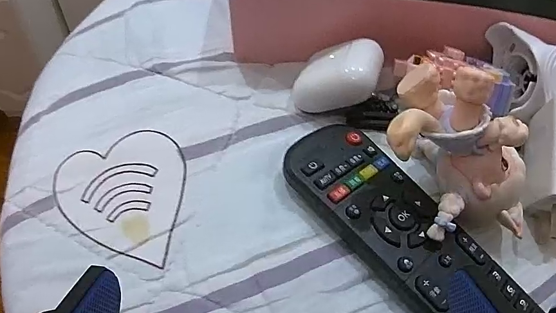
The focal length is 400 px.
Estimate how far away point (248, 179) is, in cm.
17.0
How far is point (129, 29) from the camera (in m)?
0.228
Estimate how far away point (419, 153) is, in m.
0.181
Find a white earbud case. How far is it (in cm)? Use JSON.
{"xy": [339, 73], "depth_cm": 17.8}
